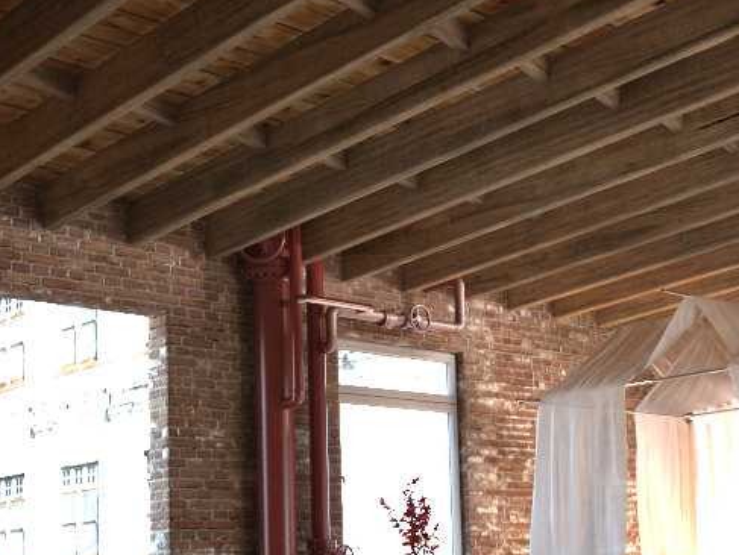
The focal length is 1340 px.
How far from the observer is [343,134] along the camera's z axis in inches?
288

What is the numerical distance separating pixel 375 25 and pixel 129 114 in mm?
1839

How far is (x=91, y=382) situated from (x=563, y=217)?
74.9ft

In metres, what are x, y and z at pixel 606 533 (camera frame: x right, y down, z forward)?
(1.54, 1.66, 8.54)

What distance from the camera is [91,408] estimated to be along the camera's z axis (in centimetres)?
3045

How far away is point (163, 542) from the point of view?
8.63 meters

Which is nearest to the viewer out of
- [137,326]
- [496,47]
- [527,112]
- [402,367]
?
[496,47]

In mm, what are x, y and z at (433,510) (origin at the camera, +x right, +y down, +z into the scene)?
(488, 1791, 10224)

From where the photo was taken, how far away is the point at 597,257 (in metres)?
9.68

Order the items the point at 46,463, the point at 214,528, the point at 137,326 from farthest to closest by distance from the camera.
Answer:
the point at 46,463 → the point at 137,326 → the point at 214,528

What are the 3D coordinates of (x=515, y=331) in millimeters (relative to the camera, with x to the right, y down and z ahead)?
(1207, 443, 11106)

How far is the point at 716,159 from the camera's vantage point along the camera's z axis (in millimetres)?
8273

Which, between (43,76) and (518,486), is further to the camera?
(518,486)

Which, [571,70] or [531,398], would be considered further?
[531,398]

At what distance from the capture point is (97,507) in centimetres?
2978

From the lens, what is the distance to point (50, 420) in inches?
1251

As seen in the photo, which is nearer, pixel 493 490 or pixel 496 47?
pixel 496 47

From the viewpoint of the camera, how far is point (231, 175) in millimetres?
8049

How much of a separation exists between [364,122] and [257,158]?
93 cm

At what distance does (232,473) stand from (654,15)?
420 centimetres

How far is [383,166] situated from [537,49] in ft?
5.94

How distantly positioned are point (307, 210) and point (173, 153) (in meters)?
1.23

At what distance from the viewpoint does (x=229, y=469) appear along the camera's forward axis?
8964 mm
